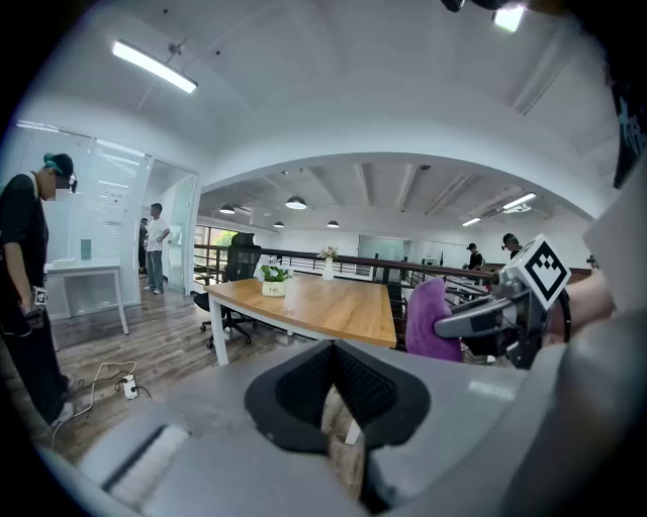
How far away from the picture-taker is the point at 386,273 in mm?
1463

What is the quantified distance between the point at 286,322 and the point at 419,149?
75.24 inches

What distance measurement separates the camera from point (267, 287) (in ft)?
2.445

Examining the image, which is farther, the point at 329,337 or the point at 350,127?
the point at 350,127

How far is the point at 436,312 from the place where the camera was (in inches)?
6.70

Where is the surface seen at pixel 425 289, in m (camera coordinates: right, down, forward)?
(0.138, 0.039, 0.192)

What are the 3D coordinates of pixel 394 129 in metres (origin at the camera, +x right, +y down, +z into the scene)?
(0.751, -1.472, 1.301)

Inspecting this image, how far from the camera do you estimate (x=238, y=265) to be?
1.664 metres

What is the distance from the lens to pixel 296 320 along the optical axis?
20.88 inches

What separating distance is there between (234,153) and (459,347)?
339.2 cm

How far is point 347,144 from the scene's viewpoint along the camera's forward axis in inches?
58.55

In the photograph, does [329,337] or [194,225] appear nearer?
[329,337]

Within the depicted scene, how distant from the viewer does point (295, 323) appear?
534 mm

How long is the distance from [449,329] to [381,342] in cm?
33.7

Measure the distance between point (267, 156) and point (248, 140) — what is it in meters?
0.739

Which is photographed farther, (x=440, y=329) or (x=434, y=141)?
(x=434, y=141)

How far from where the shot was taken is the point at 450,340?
15.2 cm
